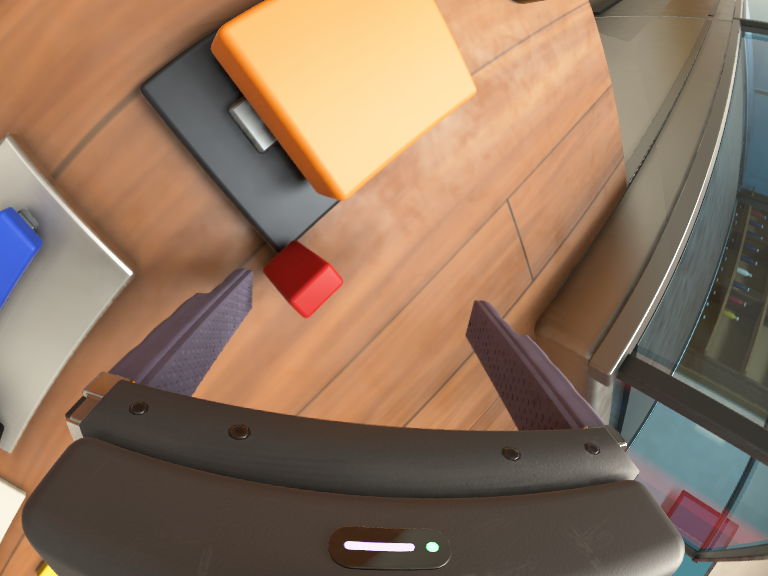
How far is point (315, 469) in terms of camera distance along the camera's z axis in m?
0.061

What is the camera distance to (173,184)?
0.607 feet

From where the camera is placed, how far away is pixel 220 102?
17.1 cm

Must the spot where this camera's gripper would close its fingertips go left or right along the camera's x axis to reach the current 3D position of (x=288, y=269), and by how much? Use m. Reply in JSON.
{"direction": "left", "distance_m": 0.042}

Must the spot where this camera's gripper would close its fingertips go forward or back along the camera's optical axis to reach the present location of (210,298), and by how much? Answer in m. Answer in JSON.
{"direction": "back", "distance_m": 0.059}

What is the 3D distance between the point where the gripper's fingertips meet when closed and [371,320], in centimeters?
10.0

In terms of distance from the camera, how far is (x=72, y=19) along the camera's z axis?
10.9 centimetres

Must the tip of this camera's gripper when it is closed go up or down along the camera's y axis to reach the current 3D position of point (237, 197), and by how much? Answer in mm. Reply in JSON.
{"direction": "up", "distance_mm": 63}

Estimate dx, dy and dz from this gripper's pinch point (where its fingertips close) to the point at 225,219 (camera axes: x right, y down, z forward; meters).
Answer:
(-0.088, -0.053, 0.003)

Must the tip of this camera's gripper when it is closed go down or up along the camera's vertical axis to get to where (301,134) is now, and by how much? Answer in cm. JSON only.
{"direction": "up", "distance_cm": 8.2}

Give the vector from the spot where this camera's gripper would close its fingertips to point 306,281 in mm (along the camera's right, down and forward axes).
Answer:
(-27, -13, -24)

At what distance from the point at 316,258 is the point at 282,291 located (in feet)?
0.084

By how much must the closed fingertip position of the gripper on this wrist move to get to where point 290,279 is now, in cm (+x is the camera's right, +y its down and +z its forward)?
(-3.9, -1.4, -1.5)

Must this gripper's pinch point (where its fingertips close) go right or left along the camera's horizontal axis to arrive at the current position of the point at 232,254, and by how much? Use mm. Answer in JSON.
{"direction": "left", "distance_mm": 86}

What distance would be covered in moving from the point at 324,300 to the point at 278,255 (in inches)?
2.09

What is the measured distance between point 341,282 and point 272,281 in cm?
4.3

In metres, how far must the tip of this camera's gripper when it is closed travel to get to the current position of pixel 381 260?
0.088

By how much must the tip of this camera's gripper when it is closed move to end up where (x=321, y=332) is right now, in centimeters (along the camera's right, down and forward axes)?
(-3.7, 2.6, 7.4)

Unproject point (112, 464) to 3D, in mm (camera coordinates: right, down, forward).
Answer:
(-48, 31, 47)

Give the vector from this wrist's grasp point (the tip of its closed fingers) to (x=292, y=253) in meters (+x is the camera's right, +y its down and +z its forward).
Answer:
(-0.043, -0.030, 0.005)
